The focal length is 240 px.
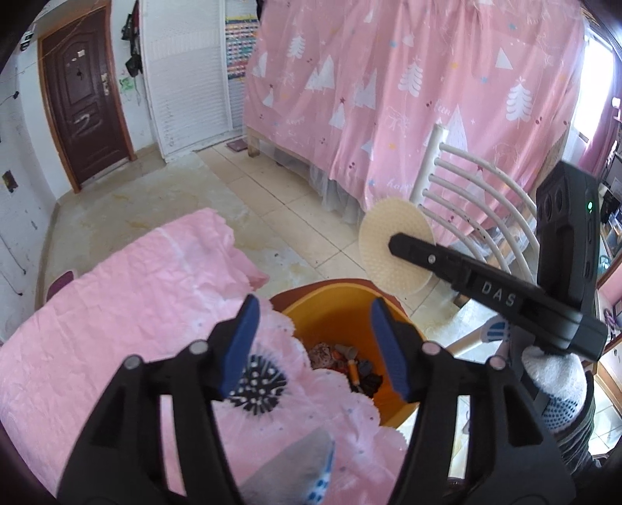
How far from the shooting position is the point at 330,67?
3.429 ft

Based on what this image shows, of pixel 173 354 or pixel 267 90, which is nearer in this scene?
pixel 173 354

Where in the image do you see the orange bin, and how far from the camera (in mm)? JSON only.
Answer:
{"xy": [334, 307], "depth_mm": 401}

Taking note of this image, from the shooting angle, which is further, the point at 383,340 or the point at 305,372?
the point at 305,372

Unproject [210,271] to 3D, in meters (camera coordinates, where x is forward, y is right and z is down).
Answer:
(0.232, -0.108, 0.027)

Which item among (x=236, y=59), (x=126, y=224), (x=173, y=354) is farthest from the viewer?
(x=236, y=59)

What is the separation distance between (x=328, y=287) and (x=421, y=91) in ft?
3.272

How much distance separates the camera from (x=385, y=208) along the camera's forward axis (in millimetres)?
190

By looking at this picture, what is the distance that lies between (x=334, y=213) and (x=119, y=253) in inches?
52.24

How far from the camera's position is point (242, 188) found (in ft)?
5.362

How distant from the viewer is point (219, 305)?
201 mm

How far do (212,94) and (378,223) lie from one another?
2.403 meters

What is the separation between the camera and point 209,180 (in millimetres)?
1708

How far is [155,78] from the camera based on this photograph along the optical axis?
4.327 feet

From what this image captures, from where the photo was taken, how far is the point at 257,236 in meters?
1.333

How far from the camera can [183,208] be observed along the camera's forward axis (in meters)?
1.480

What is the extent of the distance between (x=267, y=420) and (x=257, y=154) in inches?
82.48

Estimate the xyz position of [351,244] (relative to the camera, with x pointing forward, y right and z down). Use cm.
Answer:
(132.6, 20.3, -0.8)
